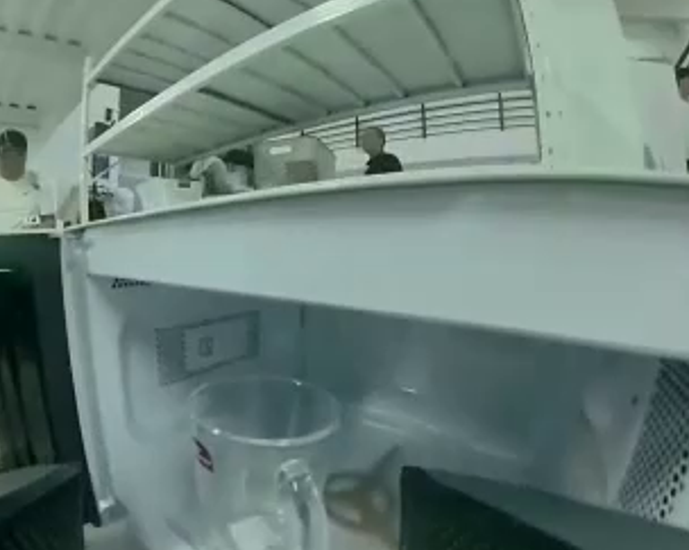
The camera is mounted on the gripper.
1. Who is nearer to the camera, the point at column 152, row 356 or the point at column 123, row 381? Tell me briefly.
Pretty sure it's the point at column 123, row 381.
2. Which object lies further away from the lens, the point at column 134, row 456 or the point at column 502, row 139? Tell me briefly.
It would be the point at column 502, row 139.
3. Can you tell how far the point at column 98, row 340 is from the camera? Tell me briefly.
It's about 7.2 inches away.
